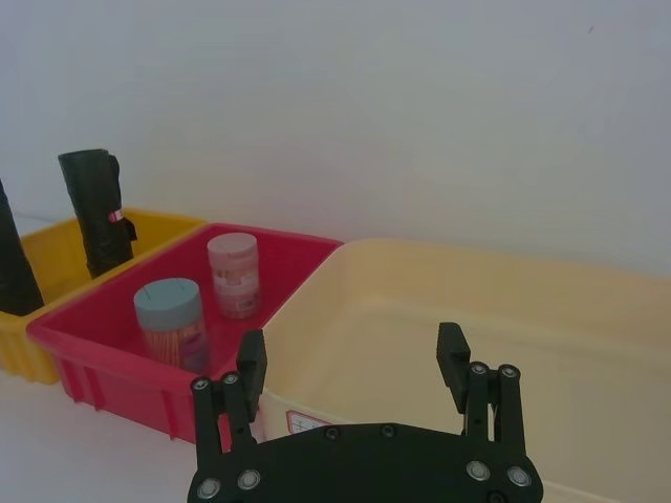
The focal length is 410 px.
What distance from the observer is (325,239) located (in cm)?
44.8

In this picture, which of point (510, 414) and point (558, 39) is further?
point (558, 39)

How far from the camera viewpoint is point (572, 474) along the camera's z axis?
28.0 cm

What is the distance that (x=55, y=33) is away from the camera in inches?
21.04

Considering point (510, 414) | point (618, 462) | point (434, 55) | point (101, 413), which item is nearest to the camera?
point (510, 414)

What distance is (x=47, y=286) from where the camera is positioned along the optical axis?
0.472 m

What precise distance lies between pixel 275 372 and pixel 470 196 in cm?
28.1

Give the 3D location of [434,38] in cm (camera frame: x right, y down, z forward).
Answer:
(9.3, -20.5, 39.3)

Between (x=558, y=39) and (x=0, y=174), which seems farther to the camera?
(x=0, y=174)

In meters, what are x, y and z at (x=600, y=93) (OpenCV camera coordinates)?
(0.232, -0.139, 0.360)

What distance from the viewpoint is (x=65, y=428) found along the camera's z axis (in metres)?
0.308

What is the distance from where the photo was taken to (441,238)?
1.558ft

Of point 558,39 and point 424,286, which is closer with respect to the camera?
point 558,39

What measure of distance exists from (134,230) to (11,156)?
36.5 cm

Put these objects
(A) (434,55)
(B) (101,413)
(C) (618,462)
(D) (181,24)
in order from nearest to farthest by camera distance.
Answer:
(C) (618,462)
(B) (101,413)
(A) (434,55)
(D) (181,24)

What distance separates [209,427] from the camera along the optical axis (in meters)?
0.134

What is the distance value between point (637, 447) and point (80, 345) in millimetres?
407

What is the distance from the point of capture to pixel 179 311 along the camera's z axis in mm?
307

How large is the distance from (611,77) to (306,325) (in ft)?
1.108

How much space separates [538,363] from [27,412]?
1.410 ft

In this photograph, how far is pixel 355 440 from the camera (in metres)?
0.112

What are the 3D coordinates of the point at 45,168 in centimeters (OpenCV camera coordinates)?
(-45.7, -13.1, 64.0)

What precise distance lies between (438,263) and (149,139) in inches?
16.26
